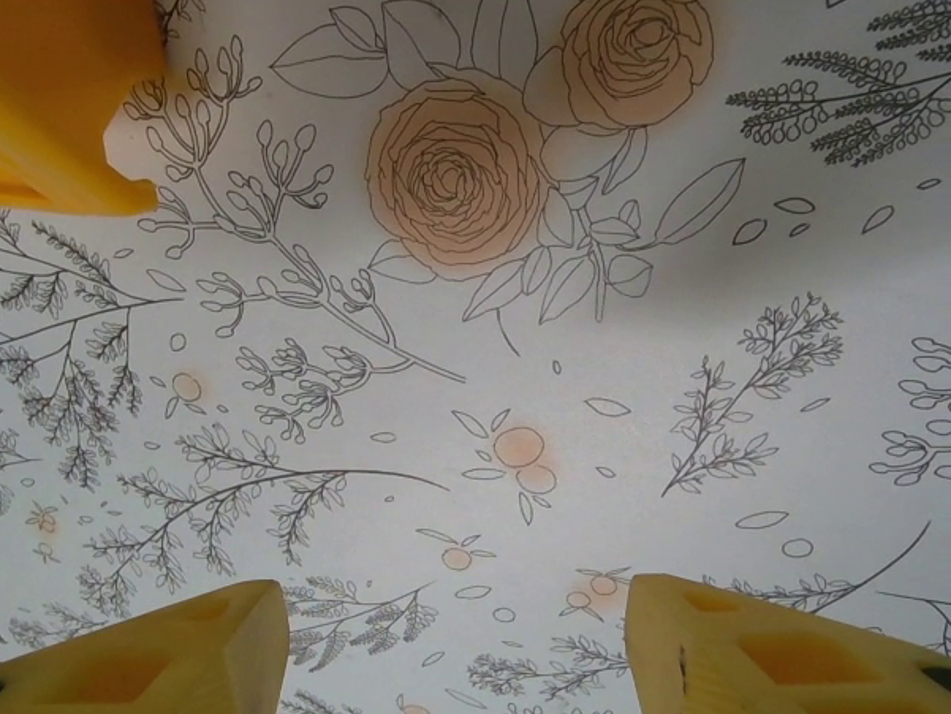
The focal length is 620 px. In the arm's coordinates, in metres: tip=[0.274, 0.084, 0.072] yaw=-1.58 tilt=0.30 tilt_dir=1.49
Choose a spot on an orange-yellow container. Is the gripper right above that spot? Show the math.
Orange-yellow container: pixel (38, 65)
Where the gripper would land: (528, 416)
Error right in the picture ≈ -0.076 m
Error up in the picture ≈ 0.076 m
Picture right, in the arm's axes = (cos(yaw), sin(yaw)) = (cos(-1.58), sin(-1.58)) = (-0.009, -1.000)
Picture up, in the arm's axes = (-sin(yaw), cos(yaw)) = (1.000, -0.009)
Move = error right * picture right + error up * picture up = -0.076 * (-0.009, -1.000) + 0.076 * (1.000, -0.009) = (0.077, 0.075) m
Target = tip + move = (0.274, 0.084) + (0.077, 0.075) = (0.351, 0.159) m
Length of the move = sqrt(0.077^2 + 0.075^2) = 0.107 m
Lined up (within 0.02 m)? 0.107 >= 0.02, so no
